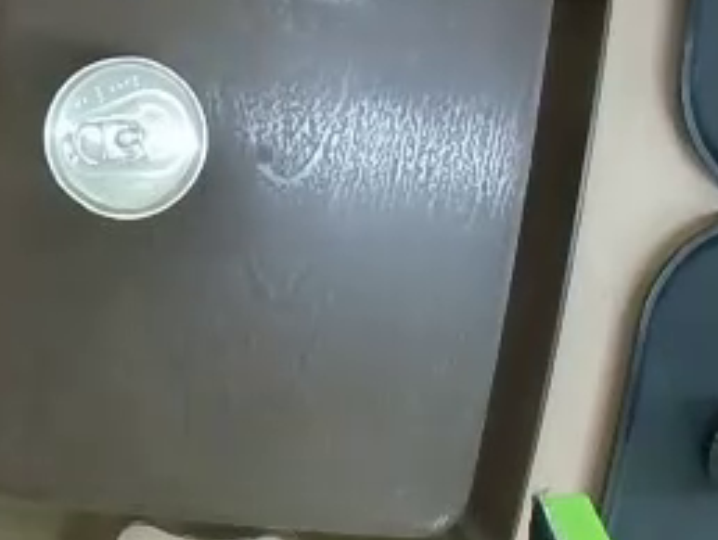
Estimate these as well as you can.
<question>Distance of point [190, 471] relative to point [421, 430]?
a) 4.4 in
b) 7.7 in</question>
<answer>a</answer>
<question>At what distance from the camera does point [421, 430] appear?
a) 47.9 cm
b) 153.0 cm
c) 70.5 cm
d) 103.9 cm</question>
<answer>a</answer>
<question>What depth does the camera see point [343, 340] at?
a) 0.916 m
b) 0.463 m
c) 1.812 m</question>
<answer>b</answer>
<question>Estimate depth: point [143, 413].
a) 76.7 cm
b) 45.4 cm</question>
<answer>b</answer>
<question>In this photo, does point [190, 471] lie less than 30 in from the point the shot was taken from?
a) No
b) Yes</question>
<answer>b</answer>
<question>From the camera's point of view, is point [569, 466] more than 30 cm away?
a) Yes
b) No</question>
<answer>a</answer>
